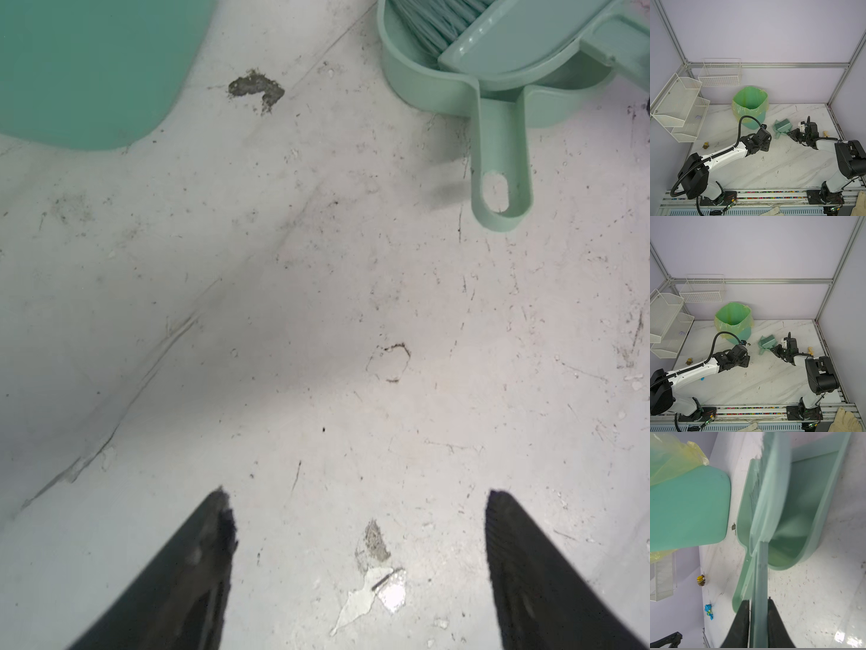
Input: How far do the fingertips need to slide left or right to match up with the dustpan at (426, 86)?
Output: Around 3.8 centimetres right.
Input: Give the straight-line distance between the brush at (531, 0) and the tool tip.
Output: My estimate: 24.5 centimetres.
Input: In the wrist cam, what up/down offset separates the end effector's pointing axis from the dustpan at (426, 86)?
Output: Around 8.2 centimetres up, I think.
